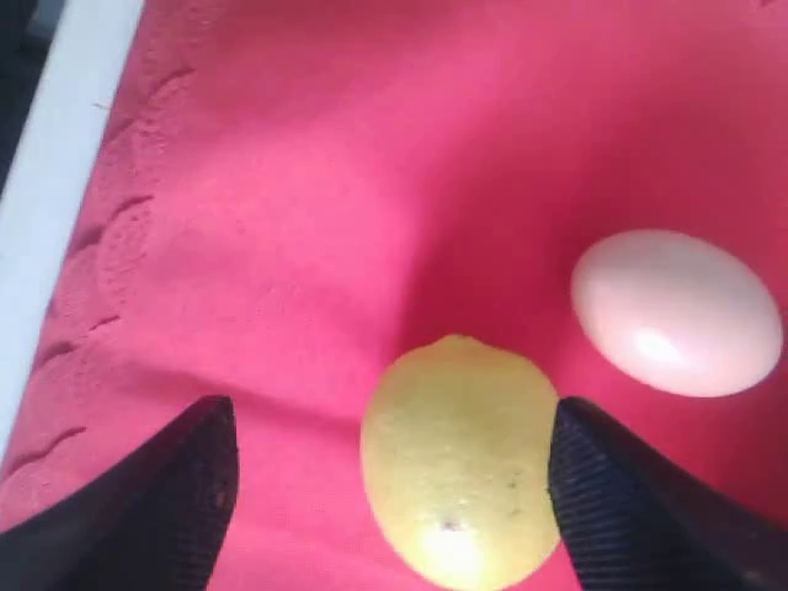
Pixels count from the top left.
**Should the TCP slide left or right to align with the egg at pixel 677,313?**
right

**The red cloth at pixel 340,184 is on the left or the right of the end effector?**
left

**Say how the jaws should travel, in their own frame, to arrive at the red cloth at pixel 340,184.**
left 1.6 cm / up 3.4 cm / forward 8.2 cm

